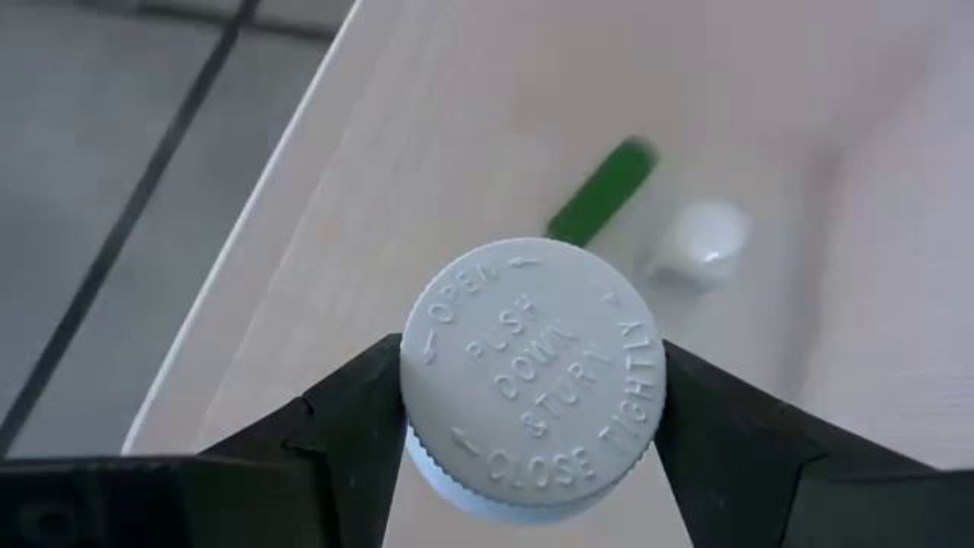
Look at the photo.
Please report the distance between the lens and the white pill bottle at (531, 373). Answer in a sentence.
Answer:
The distance between the lens and the white pill bottle at (531, 373) is 3.7 in.
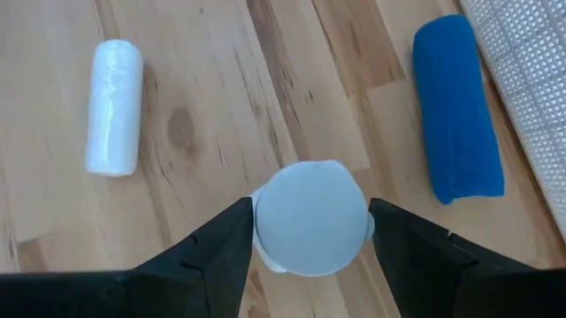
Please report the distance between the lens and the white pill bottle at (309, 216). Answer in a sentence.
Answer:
The distance between the lens and the white pill bottle at (309, 216) is 3.6 in.
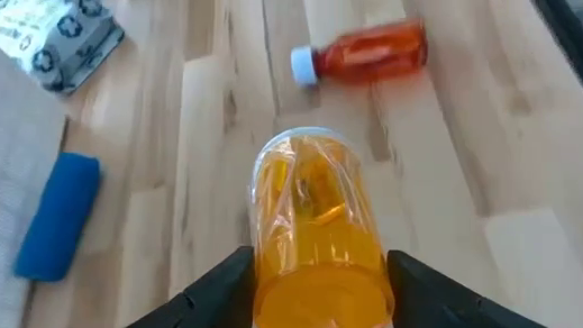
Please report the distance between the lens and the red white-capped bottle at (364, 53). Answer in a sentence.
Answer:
The distance between the lens and the red white-capped bottle at (364, 53) is 11.4 in.
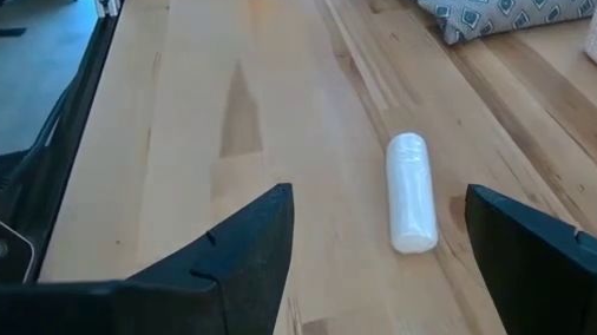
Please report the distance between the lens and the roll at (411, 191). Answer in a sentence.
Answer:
The distance between the lens and the roll at (411, 191) is 8.9 in.
